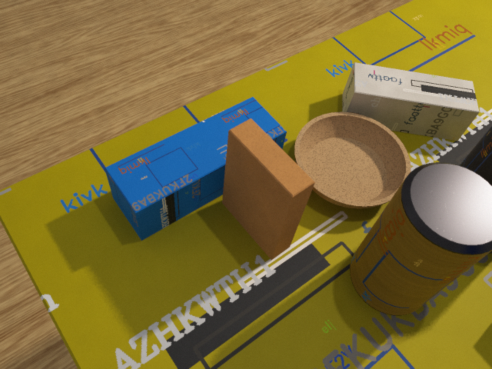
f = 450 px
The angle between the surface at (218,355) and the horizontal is 0 degrees.
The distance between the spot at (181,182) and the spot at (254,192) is 6.1 centimetres.
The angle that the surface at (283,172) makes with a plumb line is 90 degrees.
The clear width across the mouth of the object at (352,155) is 9.9 centimetres.
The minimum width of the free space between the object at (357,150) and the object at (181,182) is 1.1 centimetres.
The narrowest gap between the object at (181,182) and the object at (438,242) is 11.0 centimetres.
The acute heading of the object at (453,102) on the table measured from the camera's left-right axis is 7 degrees.
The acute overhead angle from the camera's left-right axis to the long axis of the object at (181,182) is 37 degrees.
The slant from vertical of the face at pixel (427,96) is 90 degrees.
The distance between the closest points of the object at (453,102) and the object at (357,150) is 0.8 centimetres.
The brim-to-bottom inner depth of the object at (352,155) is 2.1 centimetres.
